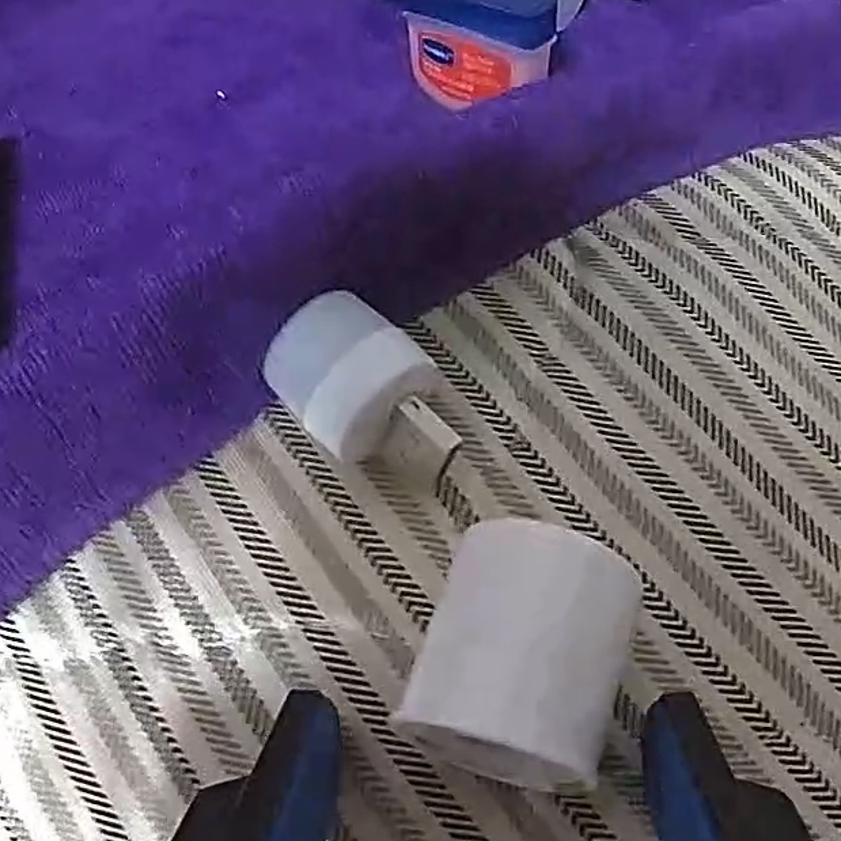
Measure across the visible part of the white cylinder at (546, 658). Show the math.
Actual size ≈ 2.7 cm
Opposite edges: (431, 620), (619, 683)
Size in pixels = √((619 - 431)² + (683 - 620)²) = 198 px
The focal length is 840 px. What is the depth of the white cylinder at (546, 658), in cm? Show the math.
Depth = focal length · actual size / size in pixels = 840 · 2.7 / 198 = 11.5 cm
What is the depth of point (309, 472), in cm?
14.4
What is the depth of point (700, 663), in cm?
13.0
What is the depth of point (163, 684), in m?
0.128
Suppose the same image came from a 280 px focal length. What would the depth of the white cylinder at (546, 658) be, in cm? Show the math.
Depth = focal length · actual size / size in pixels = 280 · 2.7 / 198 = 3.8 cm
